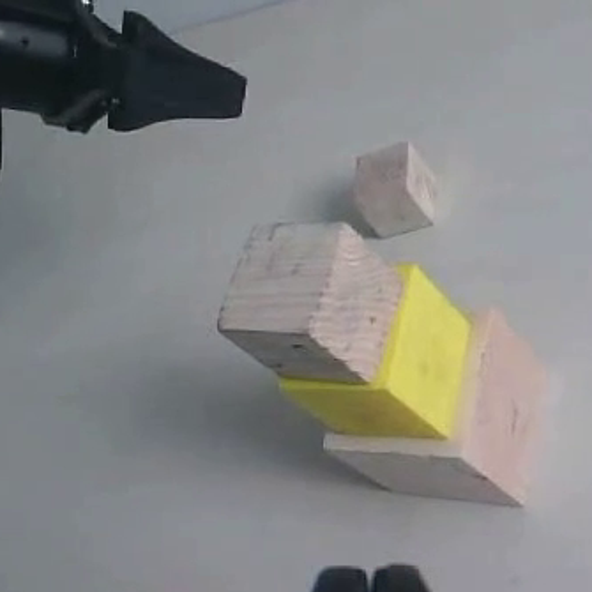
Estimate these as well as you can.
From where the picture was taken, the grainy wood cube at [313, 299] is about 328 mm away.
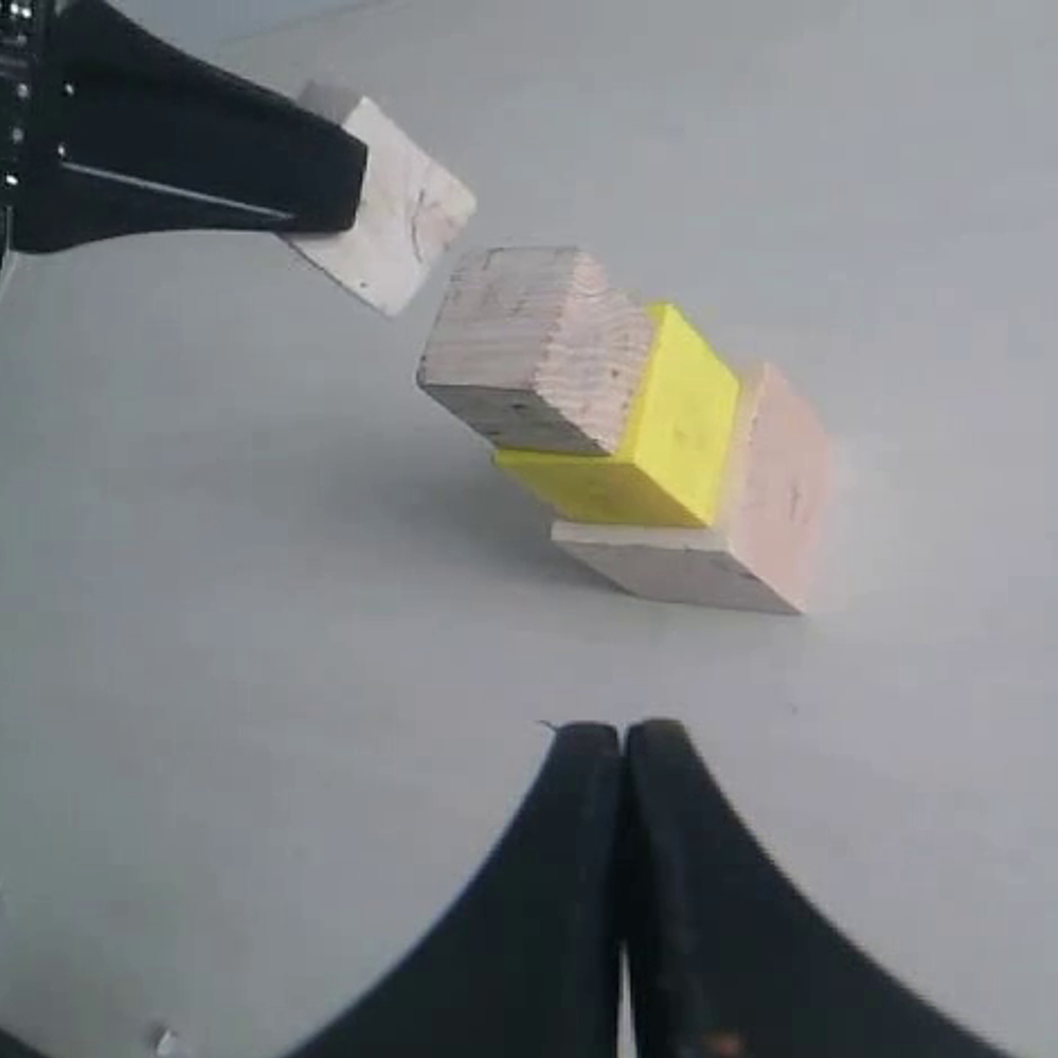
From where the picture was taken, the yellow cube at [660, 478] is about 371 mm away.
